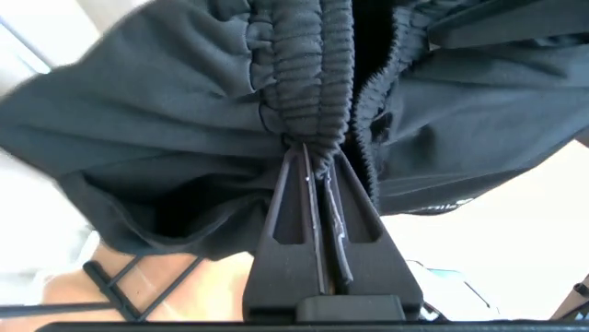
(1) Compute the depth of the point at 508,212 in camera coordinates.
[a] 139.5 inches
[b] 45.7 inches
[c] 26.2 inches
[d] 79.9 inches
Solution: b
(2) Which object lies further away from the lens, the point at 92,20 or the point at 86,280?
[a] the point at 86,280
[b] the point at 92,20
Solution: a
(3) Let me know the depth of the point at 154,287.
[a] 22.6 inches
[b] 40.8 inches
Solution: b
(4) Estimate the distance between the camera and the point at 146,283.
[a] 104.3 inches
[b] 65.4 inches
[c] 41.0 inches
[d] 166.5 inches
Solution: c
(5) What is the distance between the camera and the point at 219,295?
[a] 61.9 inches
[b] 40.3 inches
Solution: b
